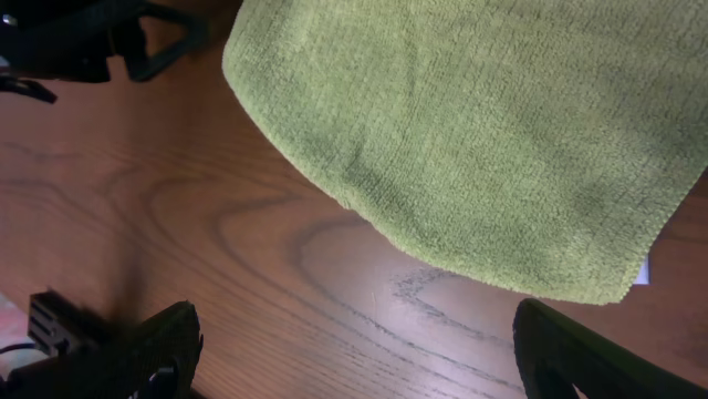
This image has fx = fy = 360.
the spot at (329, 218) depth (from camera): 25.3 cm
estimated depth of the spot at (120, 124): 40.1 cm
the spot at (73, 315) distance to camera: 45.1 cm
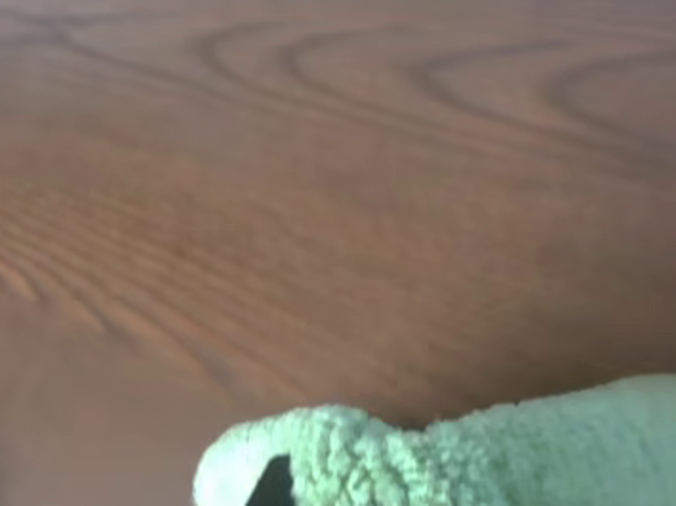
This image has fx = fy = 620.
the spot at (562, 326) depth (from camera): 31.9 cm
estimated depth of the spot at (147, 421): 36.0 cm
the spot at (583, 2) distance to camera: 42.0 cm
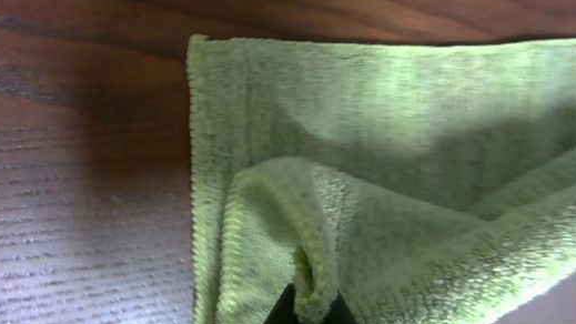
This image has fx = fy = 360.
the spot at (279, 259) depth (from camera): 13.4 cm
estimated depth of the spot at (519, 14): 18.2 cm
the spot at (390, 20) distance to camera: 15.2 cm
